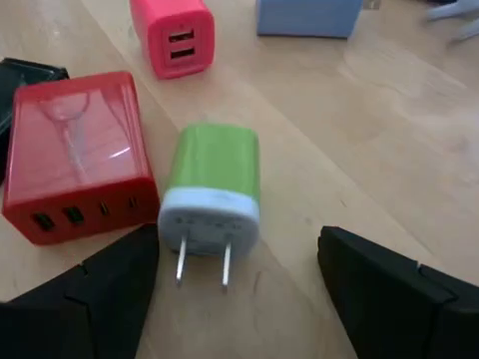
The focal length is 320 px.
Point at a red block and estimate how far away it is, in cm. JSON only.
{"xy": [79, 154], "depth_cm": 9.8}
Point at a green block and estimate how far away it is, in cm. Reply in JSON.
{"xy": [209, 184], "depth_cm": 8.7}
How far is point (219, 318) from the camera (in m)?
0.096
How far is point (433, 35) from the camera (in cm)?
18.6
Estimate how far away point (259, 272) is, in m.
0.104
